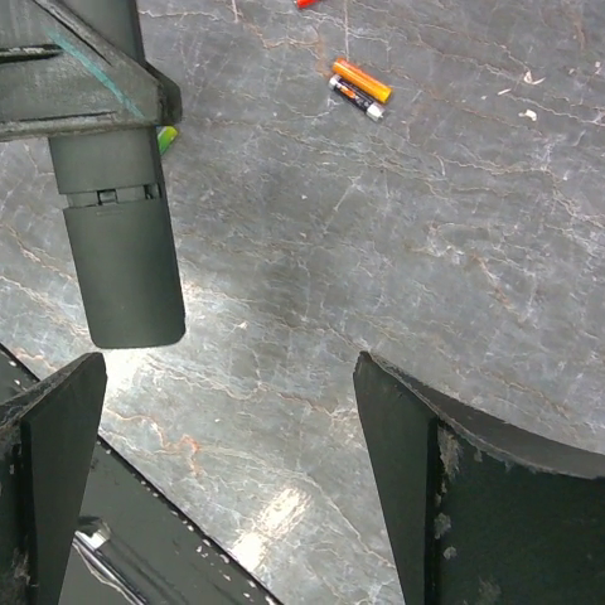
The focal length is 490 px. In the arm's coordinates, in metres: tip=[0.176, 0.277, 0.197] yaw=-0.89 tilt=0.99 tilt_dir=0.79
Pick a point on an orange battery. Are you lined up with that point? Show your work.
Orange battery: pixel (351, 72)
Going straight down, the gripper lands at: (271, 358)
Gap right in the image: about 0.056 m
Gap up in the image: about 0.190 m
Image right, in the arm's axes = (cos(yaw), sin(yaw)) = (cos(-0.89), sin(-0.89)) = (0.629, -0.777)
Image up, in the arm's axes = (-sin(yaw), cos(yaw)) = (0.777, 0.629)
Move = gap right * image right + gap up * image up = 0.056 * (0.629, -0.777) + 0.190 * (0.777, 0.629) = (0.183, 0.076) m
New position = tip + move = (0.176, 0.277) + (0.183, 0.076) = (0.359, 0.353) m
Distance to move = sqrt(0.183^2 + 0.076^2) = 0.198 m
Lined up (within 0.02 m)? 0.198 >= 0.02, so no
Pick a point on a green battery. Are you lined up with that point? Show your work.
Green battery: pixel (168, 138)
Going straight down, the gripper lands at: (271, 358)
Gap right in the image: about -0.070 m
Gap up in the image: about 0.155 m
Image right, in the arm's axes = (cos(yaw), sin(yaw)) = (cos(-0.89), sin(-0.89)) = (0.629, -0.777)
Image up, in the arm's axes = (-sin(yaw), cos(yaw)) = (0.777, 0.629)
Move = gap right * image right + gap up * image up = -0.070 * (0.629, -0.777) + 0.155 * (0.777, 0.629) = (0.076, 0.152) m
New position = tip + move = (0.176, 0.277) + (0.076, 0.152) = (0.252, 0.429) m
Distance to move = sqrt(0.076^2 + 0.152^2) = 0.170 m
Lined up (within 0.02 m)? 0.170 >= 0.02, so no
